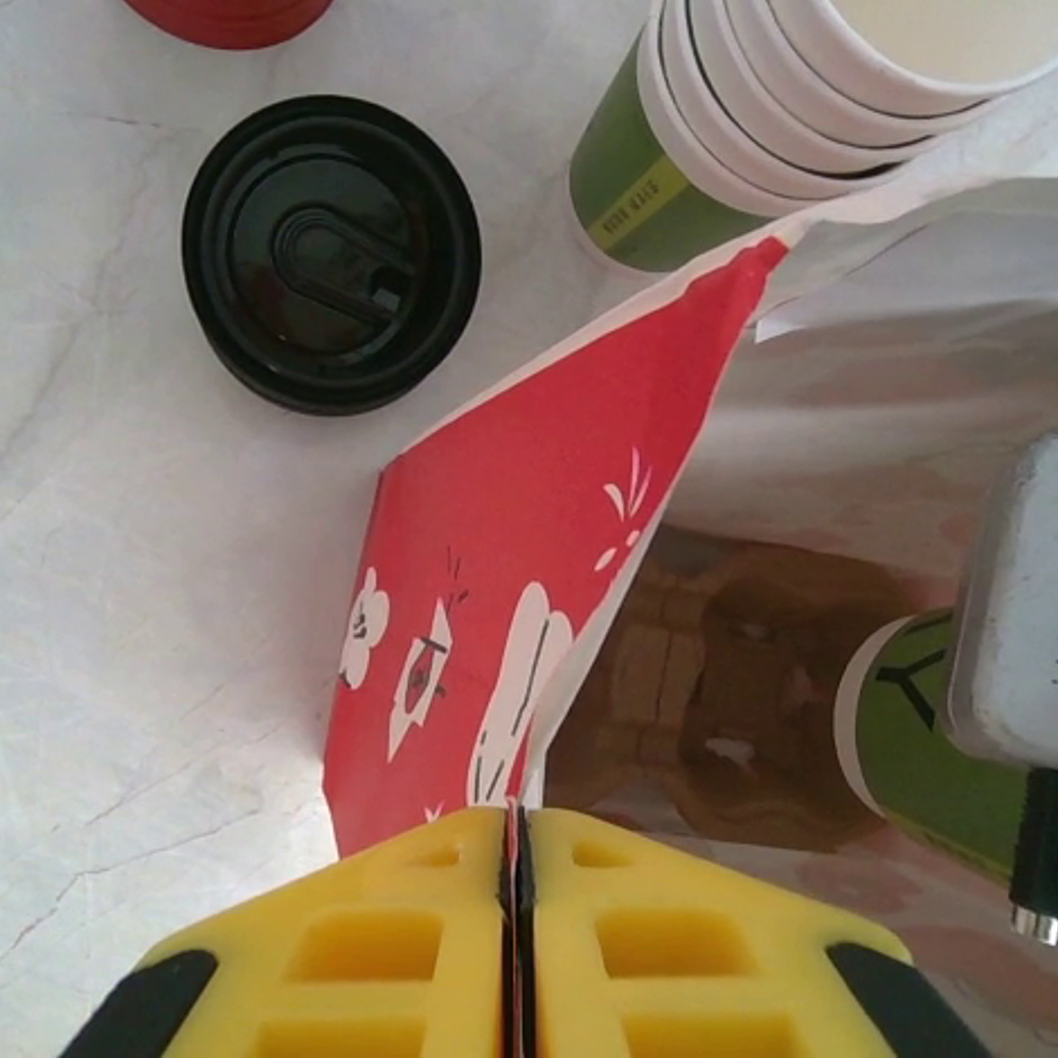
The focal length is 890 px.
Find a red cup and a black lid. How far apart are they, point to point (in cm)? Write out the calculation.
Red cup: pixel (223, 12), depth ~ 29.8 cm
Black lid: pixel (329, 223), depth ~ 27.6 cm
Offset in the image plane ~ 9.0 cm
Depth offset = 29.8 - 27.6 = 2.2 cm
Distance = sqrt(offset in the image plane**2 + depth offset**2) = sqrt(9.0**2 + 2.2**2) = 9.3 cm
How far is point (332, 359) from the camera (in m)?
0.28
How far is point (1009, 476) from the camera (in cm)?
11.2
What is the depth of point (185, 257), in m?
0.26
